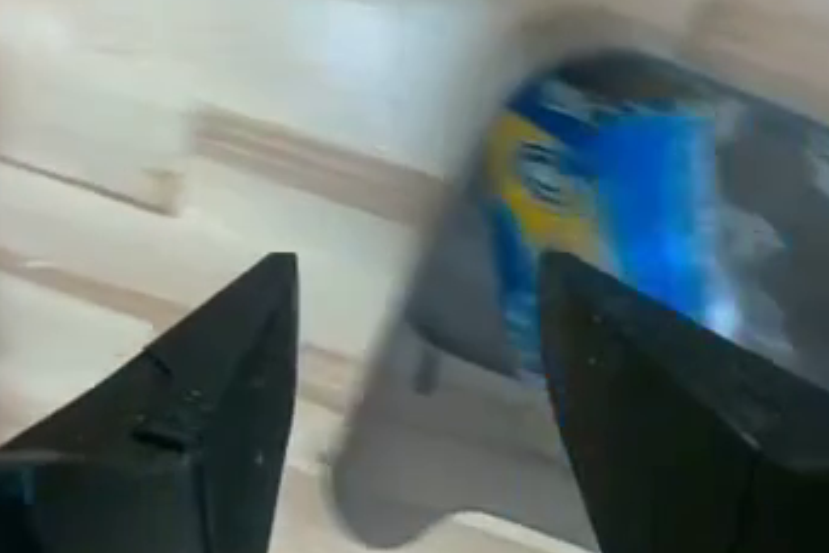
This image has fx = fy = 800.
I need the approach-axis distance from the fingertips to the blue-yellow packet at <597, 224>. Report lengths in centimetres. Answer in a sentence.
Ignoring sideways offset, the blue-yellow packet at <597, 224> is ahead of the fingertips along the tool axis by 11.1 cm.
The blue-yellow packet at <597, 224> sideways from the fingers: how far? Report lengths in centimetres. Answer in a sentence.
Lining my fingers up with the blue-yellow packet at <597, 224> takes a sideways move of 5.7 cm to the right.
